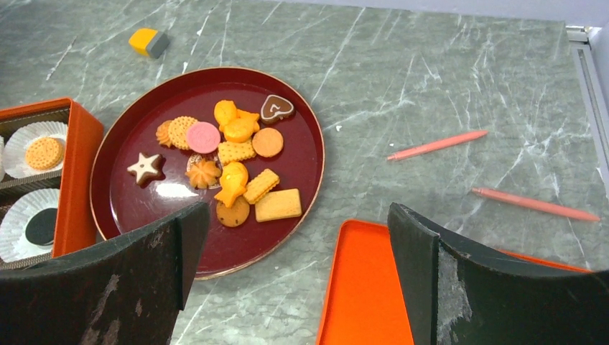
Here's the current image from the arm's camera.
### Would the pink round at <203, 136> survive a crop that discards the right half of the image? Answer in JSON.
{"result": "yes"}

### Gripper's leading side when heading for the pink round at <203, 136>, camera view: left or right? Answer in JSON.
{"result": "left"}

